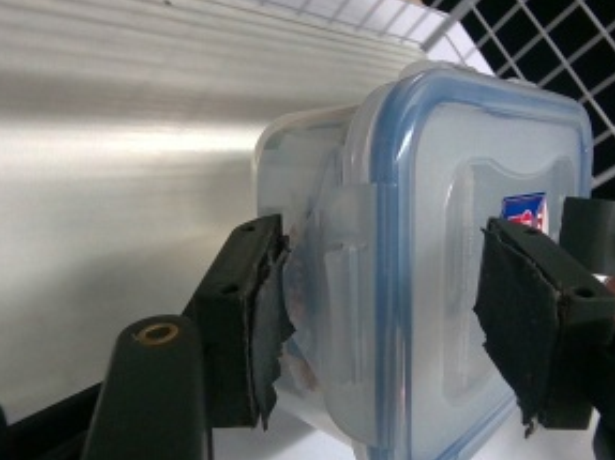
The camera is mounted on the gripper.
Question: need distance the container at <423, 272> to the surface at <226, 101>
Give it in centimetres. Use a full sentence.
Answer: Taking depth into account, the container at <423, 272> and the surface at <226, 101> are 13.2 cm apart.

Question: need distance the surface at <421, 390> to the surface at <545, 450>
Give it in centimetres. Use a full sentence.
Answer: Taking depth into account, the surface at <421, 390> and the surface at <545, 450> are 18.0 cm apart.

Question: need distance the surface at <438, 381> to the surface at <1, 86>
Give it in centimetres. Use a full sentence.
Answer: Taking depth into account, the surface at <438, 381> and the surface at <1, 86> are 14.4 cm apart.

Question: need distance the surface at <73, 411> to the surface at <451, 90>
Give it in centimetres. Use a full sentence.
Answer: Taking depth into account, the surface at <73, 411> and the surface at <451, 90> are 8.7 cm apart.

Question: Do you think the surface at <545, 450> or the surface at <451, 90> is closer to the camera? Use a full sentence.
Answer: Depth-wise, of the surface at <545, 450> and the surface at <451, 90>, the nearer is the surface at <451, 90>.

